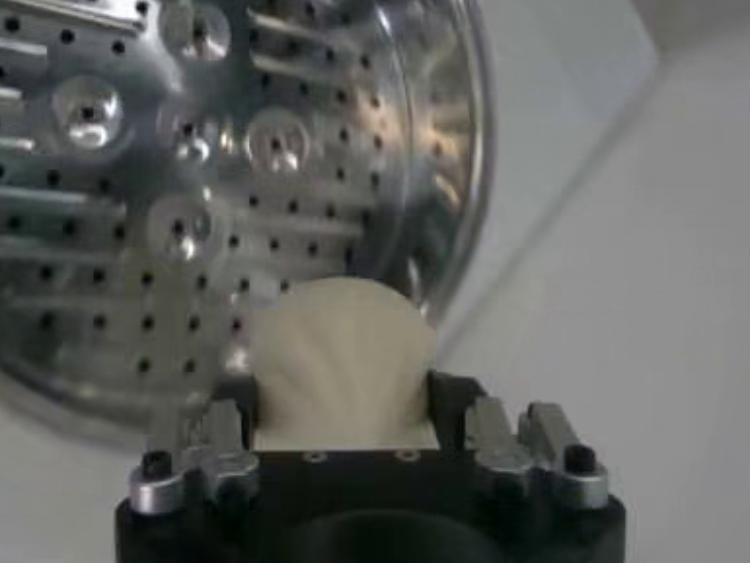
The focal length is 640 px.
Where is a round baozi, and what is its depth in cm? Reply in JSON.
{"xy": [343, 361], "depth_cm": 21.9}
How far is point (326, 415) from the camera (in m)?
0.210
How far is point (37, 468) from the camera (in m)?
0.444
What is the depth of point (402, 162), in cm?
38.7
